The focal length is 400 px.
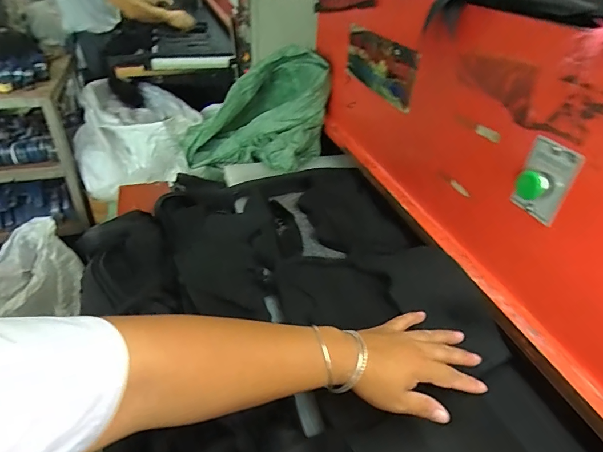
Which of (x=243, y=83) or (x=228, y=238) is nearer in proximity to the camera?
(x=228, y=238)

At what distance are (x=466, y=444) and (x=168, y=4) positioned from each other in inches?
83.66

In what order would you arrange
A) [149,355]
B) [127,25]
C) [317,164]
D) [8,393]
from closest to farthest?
[8,393] → [149,355] → [317,164] → [127,25]

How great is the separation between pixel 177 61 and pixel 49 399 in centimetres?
169.9

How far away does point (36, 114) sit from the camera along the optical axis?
1671mm

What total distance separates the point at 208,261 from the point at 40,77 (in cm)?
105.2

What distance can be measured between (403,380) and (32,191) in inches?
68.65

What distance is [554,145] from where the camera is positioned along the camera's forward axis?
44.3cm

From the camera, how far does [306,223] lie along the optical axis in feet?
2.663

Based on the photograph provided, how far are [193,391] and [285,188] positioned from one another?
23.56 inches

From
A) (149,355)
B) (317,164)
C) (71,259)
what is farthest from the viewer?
(71,259)

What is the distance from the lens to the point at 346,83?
961 millimetres

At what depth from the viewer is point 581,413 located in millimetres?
437

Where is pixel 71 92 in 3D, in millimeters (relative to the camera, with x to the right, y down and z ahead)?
(-1336, -773, 2293)

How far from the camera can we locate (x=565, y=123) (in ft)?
1.417

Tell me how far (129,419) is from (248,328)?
0.388 feet

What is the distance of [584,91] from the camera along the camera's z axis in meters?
0.404

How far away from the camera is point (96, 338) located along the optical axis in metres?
0.276

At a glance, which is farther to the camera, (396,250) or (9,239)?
(9,239)

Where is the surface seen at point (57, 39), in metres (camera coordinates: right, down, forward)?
(-1.457, -1.116, 2.360)

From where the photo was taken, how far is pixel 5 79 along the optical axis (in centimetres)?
121.4

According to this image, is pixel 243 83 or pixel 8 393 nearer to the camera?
pixel 8 393

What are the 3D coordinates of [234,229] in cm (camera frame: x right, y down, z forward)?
(-12.6, 0.6, 73.9)
